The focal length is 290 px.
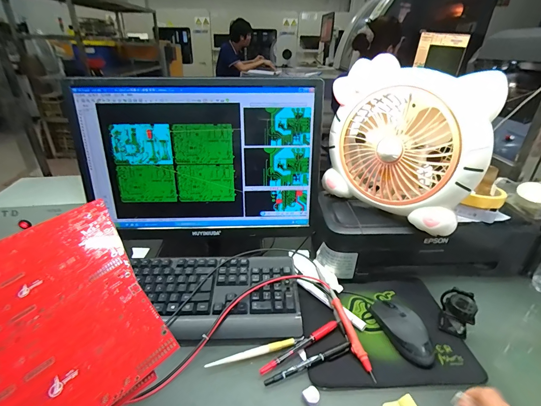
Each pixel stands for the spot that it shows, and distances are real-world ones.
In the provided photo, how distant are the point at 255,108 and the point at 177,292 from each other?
1.096ft

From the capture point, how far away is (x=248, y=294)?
1.591 feet

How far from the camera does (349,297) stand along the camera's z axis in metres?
0.524

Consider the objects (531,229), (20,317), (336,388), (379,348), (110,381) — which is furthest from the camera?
(531,229)

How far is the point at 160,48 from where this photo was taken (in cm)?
245.9

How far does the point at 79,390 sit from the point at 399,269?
51.0 centimetres

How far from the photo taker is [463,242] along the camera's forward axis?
54.4cm

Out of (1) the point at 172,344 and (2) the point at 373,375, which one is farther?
(2) the point at 373,375

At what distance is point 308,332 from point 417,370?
157 mm

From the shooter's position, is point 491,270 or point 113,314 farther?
point 491,270

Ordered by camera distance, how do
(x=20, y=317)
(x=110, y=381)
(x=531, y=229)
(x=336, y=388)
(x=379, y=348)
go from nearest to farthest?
(x=110, y=381), (x=20, y=317), (x=336, y=388), (x=379, y=348), (x=531, y=229)

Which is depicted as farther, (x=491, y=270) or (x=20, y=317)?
(x=491, y=270)

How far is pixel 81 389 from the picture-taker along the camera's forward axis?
0.694ft

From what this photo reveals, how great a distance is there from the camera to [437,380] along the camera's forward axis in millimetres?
398

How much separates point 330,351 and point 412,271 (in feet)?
0.802

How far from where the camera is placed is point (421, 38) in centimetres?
187.1

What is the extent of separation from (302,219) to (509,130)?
1075mm

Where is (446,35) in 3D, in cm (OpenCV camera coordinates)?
(108.2, -102.5, 180.0)

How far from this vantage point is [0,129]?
1.870 m

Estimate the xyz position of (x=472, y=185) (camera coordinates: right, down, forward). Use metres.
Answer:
(0.302, -0.026, 0.439)

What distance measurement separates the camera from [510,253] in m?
0.544

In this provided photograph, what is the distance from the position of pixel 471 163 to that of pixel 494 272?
0.275m

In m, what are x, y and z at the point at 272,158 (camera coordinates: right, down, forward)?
(0.004, -0.080, 0.529)
